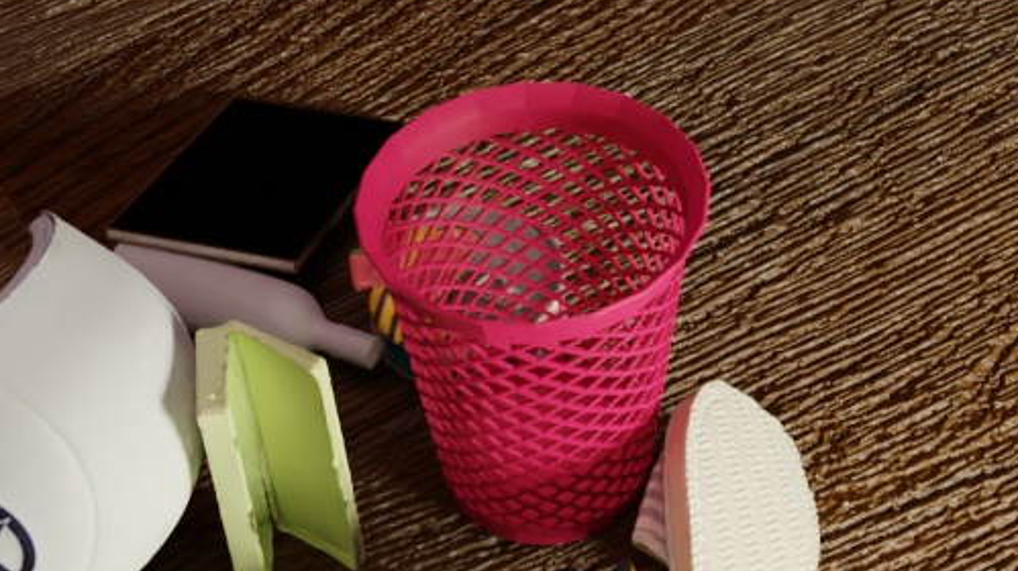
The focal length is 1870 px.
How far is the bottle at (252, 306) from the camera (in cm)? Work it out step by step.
Endpoints: (116, 247), (385, 355)
True span ≈ 19.2 cm
Span in the image = √((385 - 116)² + (355 - 247)²) = 290 px
Distance = focal length × true span / span in the image = 1870 × 19.2 / 290 = 123.8 cm
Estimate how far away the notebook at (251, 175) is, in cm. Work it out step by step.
Endpoints: (106, 234), (399, 122)
True span ≈ 21.9 cm
Span in the image = √((399 - 106)² + (234 - 122)²) = 314 px
Distance = focal length × true span / span in the image = 1870 × 21.9 / 314 = 130.4 cm
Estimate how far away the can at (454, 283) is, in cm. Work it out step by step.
Endpoints: (368, 324), (561, 242)
True span ≈ 13.7 cm
Span in the image = √((561 - 368)² + (324 - 242)²) = 210 px
Distance = focal length × true span / span in the image = 1870 × 13.7 / 210 = 122.0 cm
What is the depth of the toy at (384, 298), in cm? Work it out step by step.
Endpoints: (446, 226), (385, 341)
True span ≈ 8.2 cm
Span in the image = √((446 - 385)² + (341 - 226)²) = 130 px
Distance = focal length × true span / span in the image = 1870 × 8.2 / 130 = 118.0 cm
